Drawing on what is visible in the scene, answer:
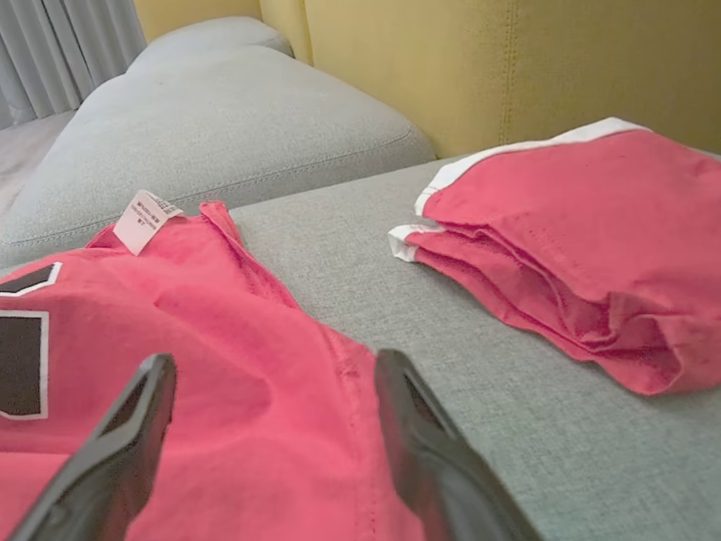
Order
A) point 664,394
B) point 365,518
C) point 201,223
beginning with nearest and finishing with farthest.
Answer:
point 365,518 → point 664,394 → point 201,223

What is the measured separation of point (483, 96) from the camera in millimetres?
576

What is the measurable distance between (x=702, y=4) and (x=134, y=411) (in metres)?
0.638

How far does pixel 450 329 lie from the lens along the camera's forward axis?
0.721ft

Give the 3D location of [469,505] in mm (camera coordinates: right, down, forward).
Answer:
(16, 34, 71)

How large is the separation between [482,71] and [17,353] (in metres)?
0.529

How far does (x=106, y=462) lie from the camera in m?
0.071

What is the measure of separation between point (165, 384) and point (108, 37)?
12.296 feet

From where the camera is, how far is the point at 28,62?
3026 mm

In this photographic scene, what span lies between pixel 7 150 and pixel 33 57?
90.6 cm

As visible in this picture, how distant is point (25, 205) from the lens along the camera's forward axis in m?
0.551

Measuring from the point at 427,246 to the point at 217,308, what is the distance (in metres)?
0.106

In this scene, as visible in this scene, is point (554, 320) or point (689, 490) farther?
point (554, 320)

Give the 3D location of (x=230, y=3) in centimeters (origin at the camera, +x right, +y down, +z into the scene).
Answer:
(-64.1, -130.3, 247.6)

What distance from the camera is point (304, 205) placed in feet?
1.225

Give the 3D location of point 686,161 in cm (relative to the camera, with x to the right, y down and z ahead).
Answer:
(16.6, -5.5, 29.1)

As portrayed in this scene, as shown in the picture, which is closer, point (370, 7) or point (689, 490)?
point (689, 490)

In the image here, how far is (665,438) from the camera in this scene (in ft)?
0.561

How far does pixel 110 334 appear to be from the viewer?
17.3cm

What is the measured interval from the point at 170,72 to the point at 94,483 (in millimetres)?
1203

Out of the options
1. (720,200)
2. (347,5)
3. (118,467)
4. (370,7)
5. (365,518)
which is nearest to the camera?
(118,467)

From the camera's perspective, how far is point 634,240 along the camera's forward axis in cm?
21.9

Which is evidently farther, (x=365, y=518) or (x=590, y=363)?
(x=590, y=363)
